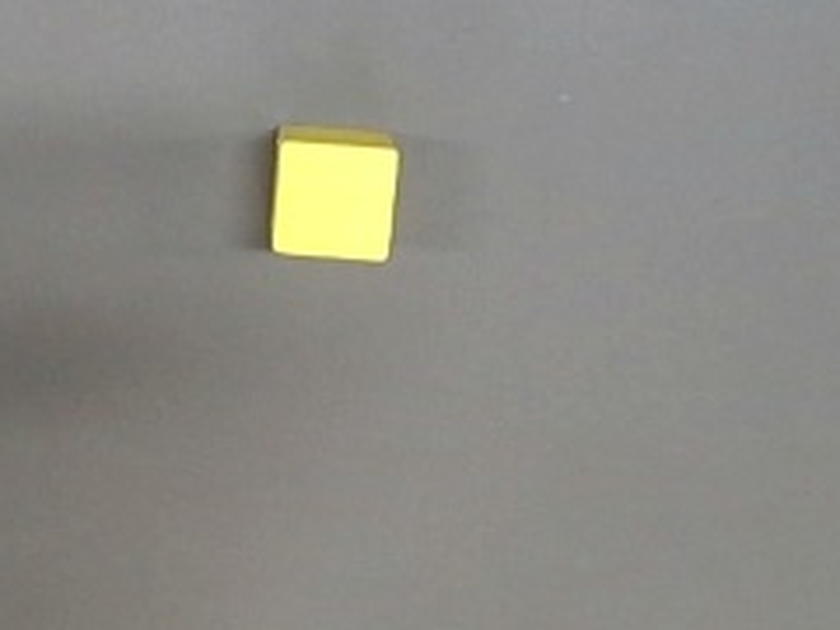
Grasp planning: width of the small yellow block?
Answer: Best guess: 50 millimetres.
